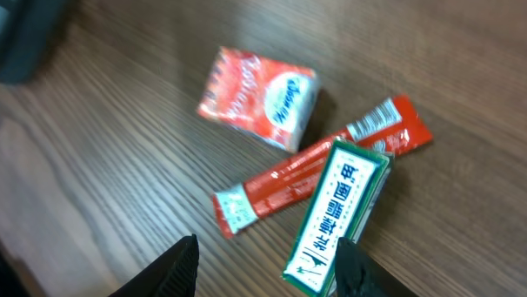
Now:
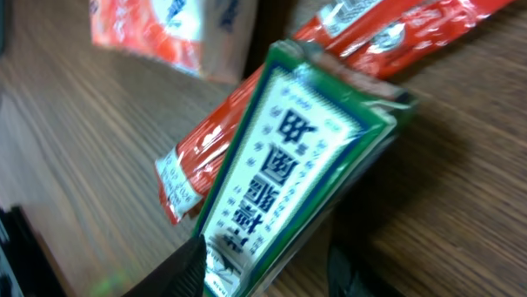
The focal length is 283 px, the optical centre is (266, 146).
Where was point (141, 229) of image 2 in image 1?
hidden
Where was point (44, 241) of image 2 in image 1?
[28, 266]
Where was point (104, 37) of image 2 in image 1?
[214, 113]
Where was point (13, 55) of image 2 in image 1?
[41, 89]
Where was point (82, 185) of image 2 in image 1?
[112, 210]
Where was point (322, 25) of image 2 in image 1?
[350, 134]
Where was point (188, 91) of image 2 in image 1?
[248, 150]
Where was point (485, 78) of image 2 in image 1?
[414, 168]
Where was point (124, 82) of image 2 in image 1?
[188, 135]
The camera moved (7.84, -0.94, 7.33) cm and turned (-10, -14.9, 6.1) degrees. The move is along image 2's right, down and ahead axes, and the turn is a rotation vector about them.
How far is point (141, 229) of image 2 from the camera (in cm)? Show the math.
Match in image 1: hidden, so can't triangulate
Depth by eye ≈ 17.5 cm
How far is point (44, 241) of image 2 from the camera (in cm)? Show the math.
Match in image 1: (28, 266)
Lens distortion: small
Without the rotation = (28, 266) rotated by (10, 14.9, -6.1) degrees = (150, 214)
Shift in x = 150 - 44 = 106 px
Pixels from centre = 150 - 266 = -116 px
Depth = (focal length · move right - pixels from centre · move ahead) / shift = (283 · 7.84 - (-116) · 7.33) / 106 = (2218.72 - (-850.28)) / 106 = 3069 / 106 = 29.0 cm
